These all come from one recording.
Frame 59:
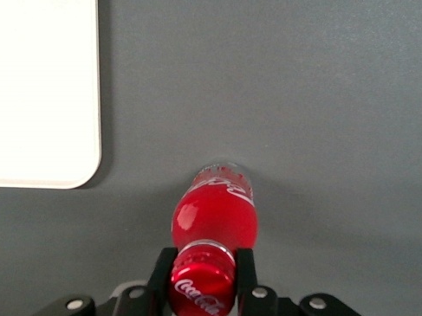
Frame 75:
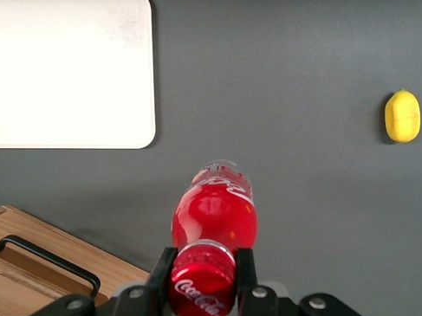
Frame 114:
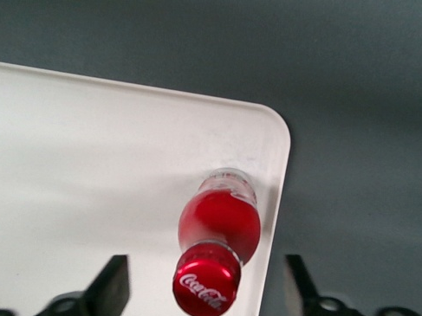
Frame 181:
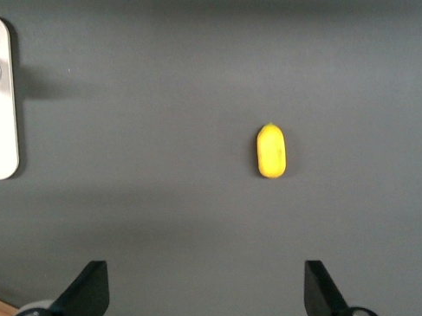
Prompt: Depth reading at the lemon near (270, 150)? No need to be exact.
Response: 517 millimeters

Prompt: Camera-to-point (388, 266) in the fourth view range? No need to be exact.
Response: 598 millimeters

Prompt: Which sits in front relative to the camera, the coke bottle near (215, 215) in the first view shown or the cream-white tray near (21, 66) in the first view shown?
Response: The coke bottle

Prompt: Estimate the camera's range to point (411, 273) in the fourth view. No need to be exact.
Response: 600 millimeters

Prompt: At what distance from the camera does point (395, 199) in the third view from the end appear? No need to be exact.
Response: 600 millimeters

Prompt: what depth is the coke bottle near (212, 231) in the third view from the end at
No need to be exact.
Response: 168 millimeters

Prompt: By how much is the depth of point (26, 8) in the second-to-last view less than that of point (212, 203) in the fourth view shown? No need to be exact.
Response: 267 millimeters

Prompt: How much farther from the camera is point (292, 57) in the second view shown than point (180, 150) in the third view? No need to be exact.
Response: 244 millimeters

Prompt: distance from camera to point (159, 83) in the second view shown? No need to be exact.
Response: 583 millimeters

